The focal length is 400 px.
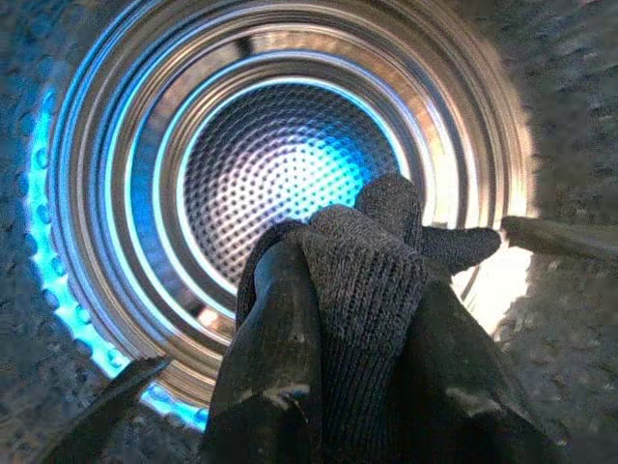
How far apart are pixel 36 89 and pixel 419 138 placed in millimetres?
459

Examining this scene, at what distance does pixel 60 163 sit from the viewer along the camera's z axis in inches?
18.05

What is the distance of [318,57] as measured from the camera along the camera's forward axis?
53.9 centimetres

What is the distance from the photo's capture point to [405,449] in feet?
0.218

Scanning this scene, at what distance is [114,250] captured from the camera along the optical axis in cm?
49.7

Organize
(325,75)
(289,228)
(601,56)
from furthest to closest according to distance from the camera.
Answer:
(325,75) → (601,56) → (289,228)

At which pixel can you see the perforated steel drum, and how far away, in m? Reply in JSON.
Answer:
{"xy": [280, 154], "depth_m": 0.559}

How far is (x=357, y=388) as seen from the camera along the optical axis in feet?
0.221

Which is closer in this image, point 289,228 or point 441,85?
point 289,228

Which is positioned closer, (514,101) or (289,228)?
(289,228)

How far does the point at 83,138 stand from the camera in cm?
47.1

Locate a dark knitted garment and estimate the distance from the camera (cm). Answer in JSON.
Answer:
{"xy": [372, 280], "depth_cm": 6.6}

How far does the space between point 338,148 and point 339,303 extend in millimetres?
506

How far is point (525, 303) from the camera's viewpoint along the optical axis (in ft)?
1.460

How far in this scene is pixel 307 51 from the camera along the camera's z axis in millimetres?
535

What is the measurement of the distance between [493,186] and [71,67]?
52.3 centimetres

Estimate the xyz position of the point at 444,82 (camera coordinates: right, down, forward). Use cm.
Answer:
(17.0, -19.2, 50.8)

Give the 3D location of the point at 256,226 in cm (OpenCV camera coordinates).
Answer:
(-8.1, -0.7, 56.6)

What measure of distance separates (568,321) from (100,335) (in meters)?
0.512
